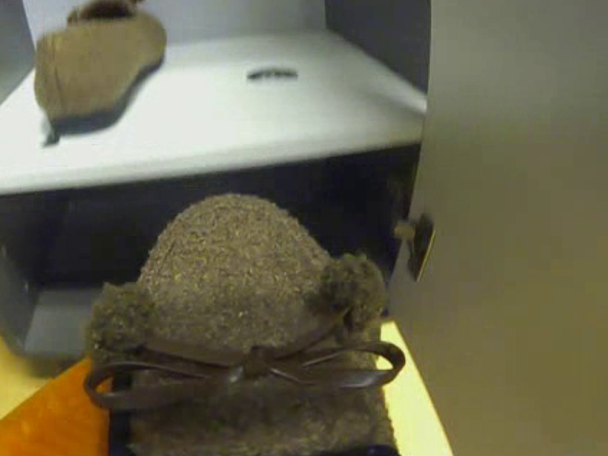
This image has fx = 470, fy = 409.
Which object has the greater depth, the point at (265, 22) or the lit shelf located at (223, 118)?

Between the point at (265, 22) and the lit shelf located at (223, 118), the more distant from the lens is the point at (265, 22).

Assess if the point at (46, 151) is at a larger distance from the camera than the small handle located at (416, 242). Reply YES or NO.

NO

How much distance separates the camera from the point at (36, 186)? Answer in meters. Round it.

The point at (36, 186) appears at a camera distance of 0.27 meters.

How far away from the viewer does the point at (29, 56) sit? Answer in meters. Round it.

In camera coordinates, the point at (29, 56) has a depth of 0.41 meters.

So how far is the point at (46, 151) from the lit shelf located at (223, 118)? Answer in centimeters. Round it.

A string stretched from the point at (46, 151) to the lit shelf located at (223, 118) would measure 13 centimeters.

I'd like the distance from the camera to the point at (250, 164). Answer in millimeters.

The camera is separated from the point at (250, 164) by 299 millimeters.

